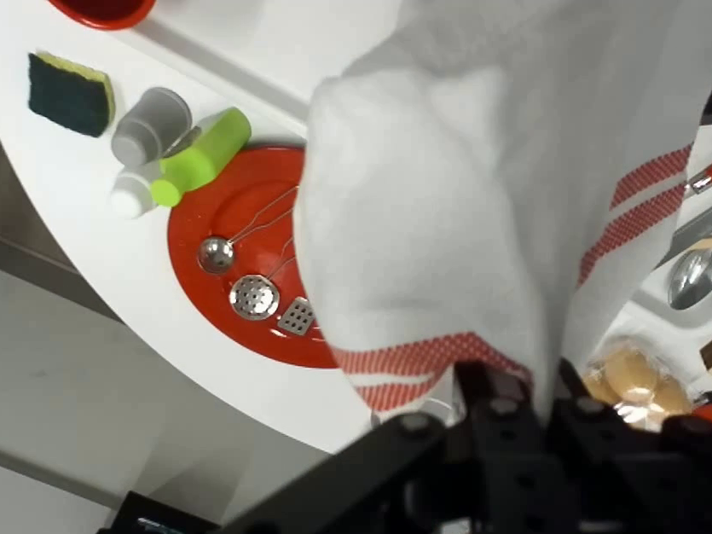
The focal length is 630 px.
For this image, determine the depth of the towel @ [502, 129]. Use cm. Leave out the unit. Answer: 14.5
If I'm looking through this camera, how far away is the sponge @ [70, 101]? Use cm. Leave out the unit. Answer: 51.2
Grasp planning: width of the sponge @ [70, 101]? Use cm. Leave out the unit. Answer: 7.0
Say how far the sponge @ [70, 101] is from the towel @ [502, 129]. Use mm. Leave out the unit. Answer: 482
